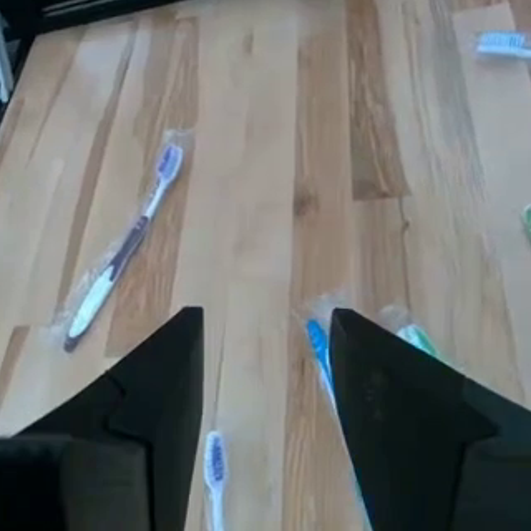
Lining the jaws up with the blue-bristled toothbrush at (498, 43) requires a translation of 8.3in right and 2.0in up.
In camera coordinates, the blue-bristled toothbrush at (498, 43) has a depth of 16.5in.
